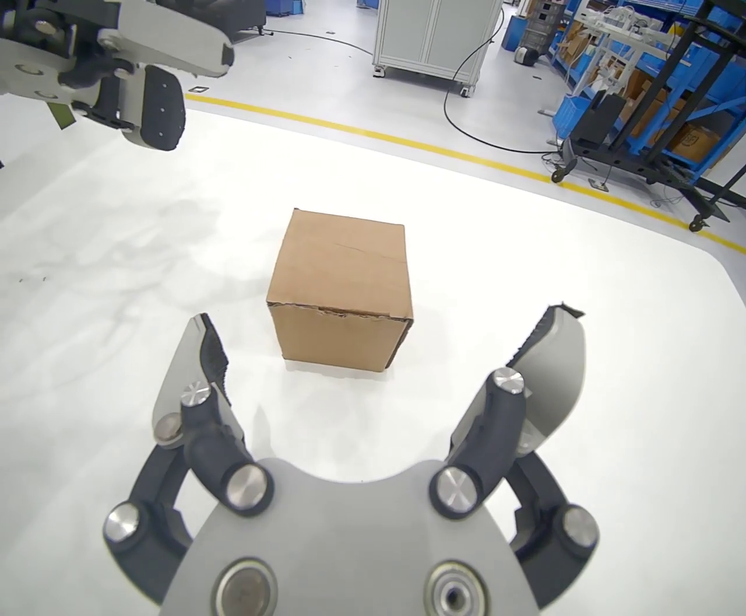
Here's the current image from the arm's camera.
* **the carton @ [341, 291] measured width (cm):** 8.3
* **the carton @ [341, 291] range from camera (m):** 0.164
